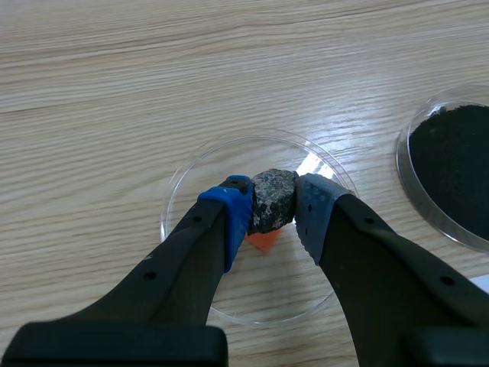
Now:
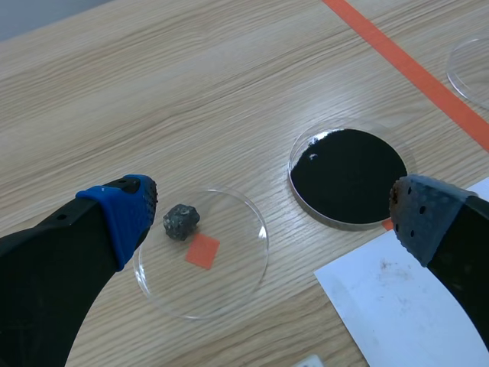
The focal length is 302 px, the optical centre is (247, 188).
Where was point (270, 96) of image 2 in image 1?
[386, 35]
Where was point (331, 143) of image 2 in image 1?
[464, 119]
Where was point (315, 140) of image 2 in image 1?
[442, 110]
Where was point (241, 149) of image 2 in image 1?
[335, 94]
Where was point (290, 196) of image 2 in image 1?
[394, 177]
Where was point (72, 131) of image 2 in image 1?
[107, 10]
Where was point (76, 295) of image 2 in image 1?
on the gripper
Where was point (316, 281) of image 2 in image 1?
hidden
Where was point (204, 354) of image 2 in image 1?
out of view
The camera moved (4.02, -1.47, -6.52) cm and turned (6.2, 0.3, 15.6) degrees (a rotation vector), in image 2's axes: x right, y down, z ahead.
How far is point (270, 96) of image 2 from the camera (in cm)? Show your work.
In image 1: (386, 35)
Lens distortion: small
With the camera's turn undone = (386, 35) rotated by (-6.2, -0.3, -15.6) degrees = (337, 45)
Parallax in x = 337 − 270 = 67 px
Pixels from centre = 337 − 247 = 90 px
Depth = (focal length × move right − pixels from centre × move ahead) ÷ parallax = (302 × 4.02 − 90 × (-6.52)) ÷ 67 = (1214.04 − (-586.8)) ÷ 67 = 1800.84 ÷ 67 = 26.9 cm
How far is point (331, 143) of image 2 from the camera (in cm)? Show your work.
In image 1: (464, 119)
Lens distortion: small
With the camera's turn undone = (464, 119) rotated by (-6.2, -0.3, -15.6) degrees = (434, 99)
Parallax in x = 434 − 331 = 103 px
Pixels from centre = 434 − 247 = 187 px
Depth = (focal length × move right − pixels from centre × move ahead) ÷ parallax = (302 × 4.02 − 187 × (-6.52)) ÷ 103 = (1214.04 − (-1219.24)) ÷ 103 = 2433.28 ÷ 103 = 23.6 cm
